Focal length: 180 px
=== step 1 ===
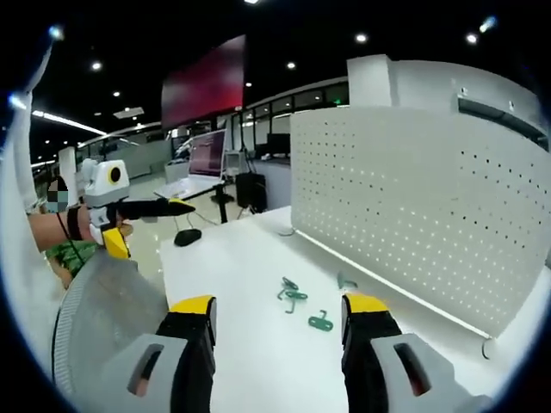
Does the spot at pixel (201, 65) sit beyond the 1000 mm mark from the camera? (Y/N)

N

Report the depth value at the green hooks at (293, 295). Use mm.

335

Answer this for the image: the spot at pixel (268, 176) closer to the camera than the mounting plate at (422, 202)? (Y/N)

N

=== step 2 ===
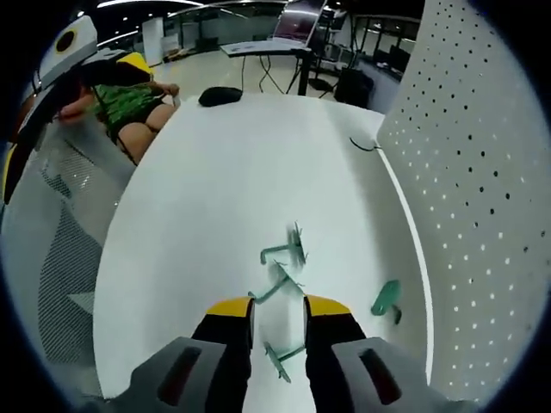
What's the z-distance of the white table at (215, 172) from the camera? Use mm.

229

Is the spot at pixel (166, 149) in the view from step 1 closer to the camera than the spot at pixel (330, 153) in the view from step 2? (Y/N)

N

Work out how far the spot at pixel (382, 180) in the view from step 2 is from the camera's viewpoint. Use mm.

254

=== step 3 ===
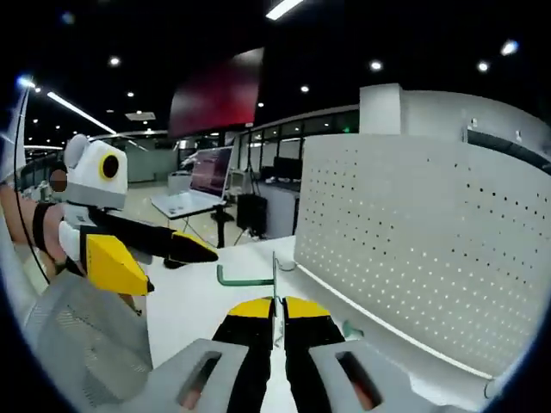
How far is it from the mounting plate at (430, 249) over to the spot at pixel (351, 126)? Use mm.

3833

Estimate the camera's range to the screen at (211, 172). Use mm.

804

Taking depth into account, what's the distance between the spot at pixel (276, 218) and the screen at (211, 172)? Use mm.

1864

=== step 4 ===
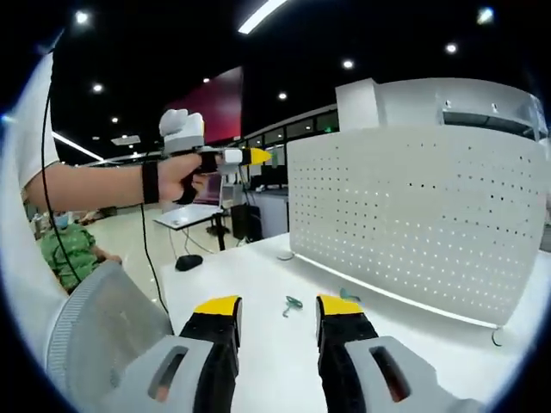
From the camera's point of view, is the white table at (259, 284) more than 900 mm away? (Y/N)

N

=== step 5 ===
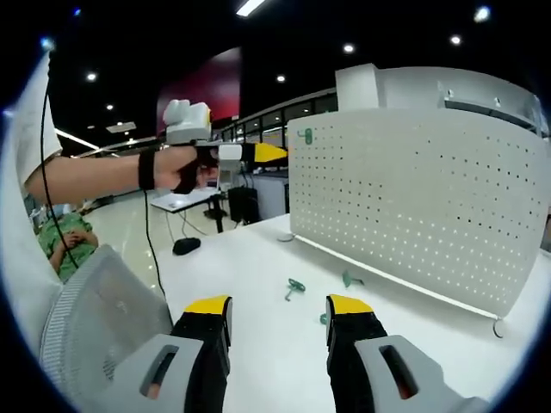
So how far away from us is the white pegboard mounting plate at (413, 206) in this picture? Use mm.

283

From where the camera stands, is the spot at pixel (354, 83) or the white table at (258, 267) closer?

white table at (258, 267)

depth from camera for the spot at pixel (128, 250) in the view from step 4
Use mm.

2354

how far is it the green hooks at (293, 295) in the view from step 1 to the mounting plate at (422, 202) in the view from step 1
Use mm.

304

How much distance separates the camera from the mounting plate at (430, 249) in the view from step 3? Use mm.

218

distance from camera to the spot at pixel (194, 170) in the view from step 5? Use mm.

258

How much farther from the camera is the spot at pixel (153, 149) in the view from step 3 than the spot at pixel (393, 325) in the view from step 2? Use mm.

4639

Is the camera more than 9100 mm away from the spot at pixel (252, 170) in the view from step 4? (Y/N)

N

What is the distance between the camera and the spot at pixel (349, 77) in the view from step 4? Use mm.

2426

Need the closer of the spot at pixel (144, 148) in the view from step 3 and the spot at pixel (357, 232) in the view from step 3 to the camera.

spot at pixel (357, 232) in the view from step 3

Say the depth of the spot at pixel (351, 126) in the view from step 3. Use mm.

3307

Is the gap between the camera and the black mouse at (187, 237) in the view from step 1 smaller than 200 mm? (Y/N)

N

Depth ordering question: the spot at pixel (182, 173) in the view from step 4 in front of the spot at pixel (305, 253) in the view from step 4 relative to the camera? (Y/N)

Y

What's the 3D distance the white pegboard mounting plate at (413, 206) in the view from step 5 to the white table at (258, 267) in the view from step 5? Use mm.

380

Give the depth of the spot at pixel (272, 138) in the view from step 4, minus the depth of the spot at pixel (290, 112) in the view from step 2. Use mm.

4754

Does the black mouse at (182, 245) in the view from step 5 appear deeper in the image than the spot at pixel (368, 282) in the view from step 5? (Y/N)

Y

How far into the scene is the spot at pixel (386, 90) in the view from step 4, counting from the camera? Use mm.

2012

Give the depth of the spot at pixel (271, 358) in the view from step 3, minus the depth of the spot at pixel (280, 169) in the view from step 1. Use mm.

-2227

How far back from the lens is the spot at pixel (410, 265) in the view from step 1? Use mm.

287

